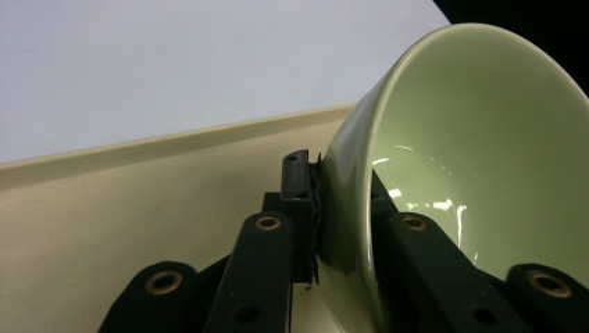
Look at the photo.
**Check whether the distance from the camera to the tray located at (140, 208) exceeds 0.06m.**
Yes

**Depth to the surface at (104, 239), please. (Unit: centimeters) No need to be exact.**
About 14cm

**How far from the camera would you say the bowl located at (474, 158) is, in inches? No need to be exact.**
About 7in

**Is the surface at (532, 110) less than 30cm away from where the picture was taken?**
Yes

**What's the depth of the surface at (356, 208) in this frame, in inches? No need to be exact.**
About 3in

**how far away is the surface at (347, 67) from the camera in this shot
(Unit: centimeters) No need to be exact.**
About 30cm

